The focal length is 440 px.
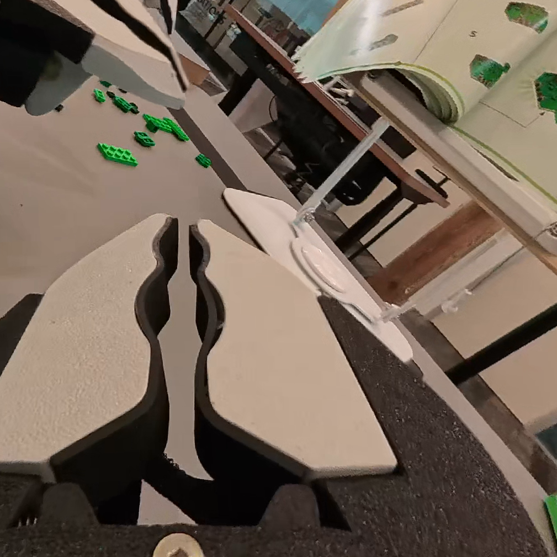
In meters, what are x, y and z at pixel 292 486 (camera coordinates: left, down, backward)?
(-0.001, 0.028, -0.064)

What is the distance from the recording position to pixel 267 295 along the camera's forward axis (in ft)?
0.318

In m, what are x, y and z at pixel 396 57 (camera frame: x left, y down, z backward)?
(-0.082, -0.168, -0.352)

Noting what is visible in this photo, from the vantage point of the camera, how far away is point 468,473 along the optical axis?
71mm

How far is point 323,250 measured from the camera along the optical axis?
53.2cm

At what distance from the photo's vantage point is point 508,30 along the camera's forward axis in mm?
356

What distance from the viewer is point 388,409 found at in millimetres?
78

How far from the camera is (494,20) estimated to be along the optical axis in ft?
1.164

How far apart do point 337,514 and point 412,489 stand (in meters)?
0.011

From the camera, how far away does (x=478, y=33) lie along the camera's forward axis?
351mm

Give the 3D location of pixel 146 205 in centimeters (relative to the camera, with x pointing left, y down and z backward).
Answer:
(9.9, -5.4, -30.8)

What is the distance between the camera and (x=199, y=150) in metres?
0.478

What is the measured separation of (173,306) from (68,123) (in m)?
0.171

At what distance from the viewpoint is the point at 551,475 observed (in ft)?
10.544
